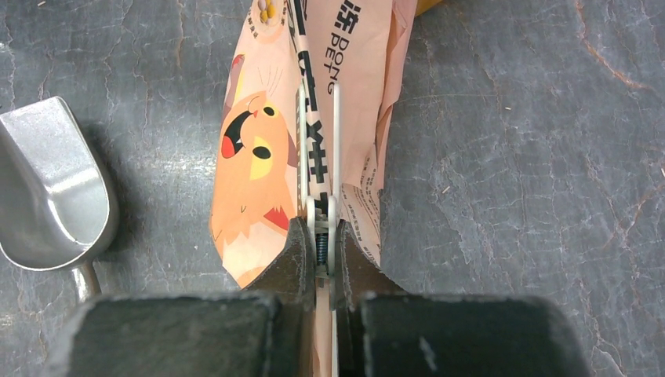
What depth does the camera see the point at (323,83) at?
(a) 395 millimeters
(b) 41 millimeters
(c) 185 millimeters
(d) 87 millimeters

c

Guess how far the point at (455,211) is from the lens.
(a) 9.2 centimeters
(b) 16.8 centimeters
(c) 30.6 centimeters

c

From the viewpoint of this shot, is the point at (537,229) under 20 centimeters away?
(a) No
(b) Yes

a

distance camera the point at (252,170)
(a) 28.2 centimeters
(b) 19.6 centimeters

b

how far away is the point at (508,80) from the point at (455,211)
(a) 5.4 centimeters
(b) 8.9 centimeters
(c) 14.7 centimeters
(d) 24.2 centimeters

c

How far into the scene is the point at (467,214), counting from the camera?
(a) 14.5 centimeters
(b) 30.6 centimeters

b

